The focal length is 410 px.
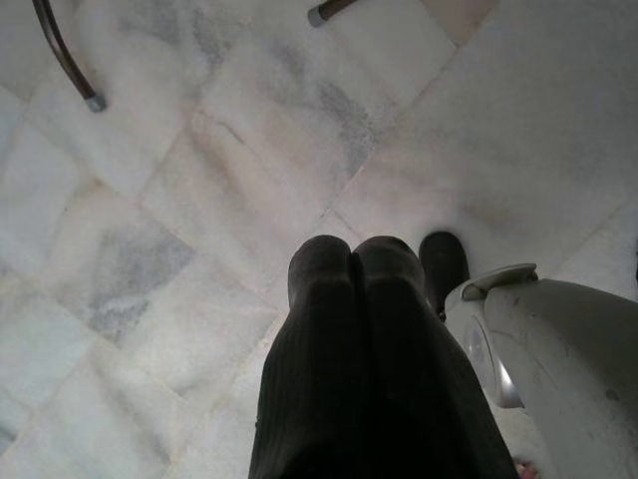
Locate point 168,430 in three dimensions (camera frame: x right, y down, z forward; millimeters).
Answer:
(-276, 342, 728)

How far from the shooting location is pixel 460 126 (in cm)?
59.2

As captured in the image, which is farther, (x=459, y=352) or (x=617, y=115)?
(x=617, y=115)

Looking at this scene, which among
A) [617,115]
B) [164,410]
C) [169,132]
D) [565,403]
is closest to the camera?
[565,403]

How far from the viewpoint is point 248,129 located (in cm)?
64.4

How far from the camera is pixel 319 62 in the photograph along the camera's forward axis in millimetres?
616

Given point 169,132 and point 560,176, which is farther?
point 169,132

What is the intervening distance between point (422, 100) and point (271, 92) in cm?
22.8

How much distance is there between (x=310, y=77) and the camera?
62.0 cm

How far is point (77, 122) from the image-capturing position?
0.692 metres

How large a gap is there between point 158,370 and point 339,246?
2.346 ft

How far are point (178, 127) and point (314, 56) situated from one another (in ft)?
0.802

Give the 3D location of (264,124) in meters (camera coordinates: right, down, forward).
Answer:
(-0.092, -0.178, 0.639)

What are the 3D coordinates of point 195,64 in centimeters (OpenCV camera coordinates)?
(-20.3, -27.7, 64.8)

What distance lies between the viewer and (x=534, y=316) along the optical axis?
8.02 inches

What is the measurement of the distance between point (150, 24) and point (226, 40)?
135 millimetres

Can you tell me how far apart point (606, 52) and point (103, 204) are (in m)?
0.801

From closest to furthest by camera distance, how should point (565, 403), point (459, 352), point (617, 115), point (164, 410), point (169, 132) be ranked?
point (459, 352) < point (565, 403) < point (617, 115) < point (169, 132) < point (164, 410)

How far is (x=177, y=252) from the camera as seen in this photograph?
27.02 inches

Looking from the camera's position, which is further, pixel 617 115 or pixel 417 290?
pixel 617 115

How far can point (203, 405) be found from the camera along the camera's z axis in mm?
709

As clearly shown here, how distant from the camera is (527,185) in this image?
58.5 cm

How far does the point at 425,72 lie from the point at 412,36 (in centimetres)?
5.6
